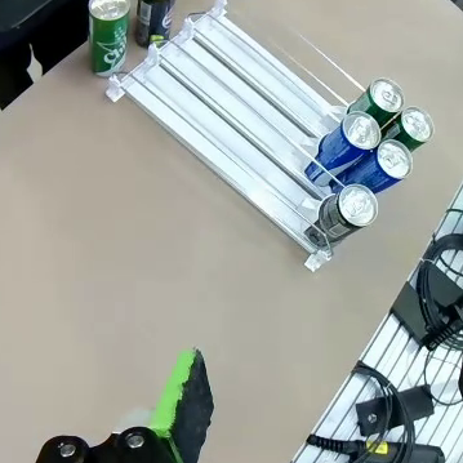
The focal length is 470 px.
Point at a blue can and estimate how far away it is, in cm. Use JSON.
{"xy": [356, 136], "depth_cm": 54.8}
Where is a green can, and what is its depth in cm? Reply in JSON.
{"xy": [110, 5], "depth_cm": 48.8}
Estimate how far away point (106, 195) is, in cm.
55.9
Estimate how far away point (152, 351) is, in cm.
53.1
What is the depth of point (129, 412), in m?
0.50
